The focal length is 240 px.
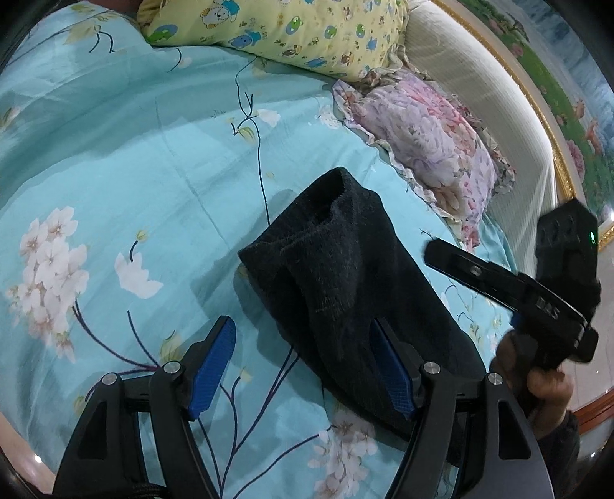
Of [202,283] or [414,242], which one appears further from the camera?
[414,242]

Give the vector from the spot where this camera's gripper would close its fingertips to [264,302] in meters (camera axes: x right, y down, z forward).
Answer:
(-0.021, -0.010, 0.001)

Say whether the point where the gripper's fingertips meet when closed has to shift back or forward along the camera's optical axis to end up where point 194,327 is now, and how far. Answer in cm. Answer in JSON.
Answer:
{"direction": "back", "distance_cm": 2.6}

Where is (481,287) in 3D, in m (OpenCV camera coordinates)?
(0.115, 0.019, 0.120)

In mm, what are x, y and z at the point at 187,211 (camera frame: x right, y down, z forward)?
(-67, -28, 126)

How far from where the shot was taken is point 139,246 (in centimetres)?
10.1

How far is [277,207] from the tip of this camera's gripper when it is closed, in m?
0.084

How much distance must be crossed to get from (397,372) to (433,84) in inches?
22.20

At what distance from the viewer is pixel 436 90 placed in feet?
1.157

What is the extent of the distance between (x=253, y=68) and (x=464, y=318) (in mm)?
476

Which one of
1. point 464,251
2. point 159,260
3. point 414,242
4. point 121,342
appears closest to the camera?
point 121,342

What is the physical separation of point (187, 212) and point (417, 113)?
0.432m

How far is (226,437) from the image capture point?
0.085 metres

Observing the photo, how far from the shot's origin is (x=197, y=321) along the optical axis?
0.106 m

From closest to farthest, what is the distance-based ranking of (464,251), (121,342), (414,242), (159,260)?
(121,342)
(159,260)
(464,251)
(414,242)

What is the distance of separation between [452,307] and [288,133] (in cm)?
31.8

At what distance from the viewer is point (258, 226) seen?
15.3cm

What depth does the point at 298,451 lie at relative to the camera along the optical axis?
9.9 centimetres

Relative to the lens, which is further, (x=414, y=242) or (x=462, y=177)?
(x=462, y=177)

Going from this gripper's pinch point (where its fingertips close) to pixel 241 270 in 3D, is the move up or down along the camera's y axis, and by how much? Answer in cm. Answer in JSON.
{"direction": "up", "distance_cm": 2.8}

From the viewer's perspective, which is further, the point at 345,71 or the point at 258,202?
the point at 345,71

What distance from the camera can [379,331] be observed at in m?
0.100

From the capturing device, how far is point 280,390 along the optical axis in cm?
11.3

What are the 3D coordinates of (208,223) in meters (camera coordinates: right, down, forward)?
(-0.056, -0.021, 0.133)

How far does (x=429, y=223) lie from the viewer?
353 mm

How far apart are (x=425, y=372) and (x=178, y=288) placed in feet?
0.379

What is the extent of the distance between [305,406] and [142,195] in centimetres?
15.2
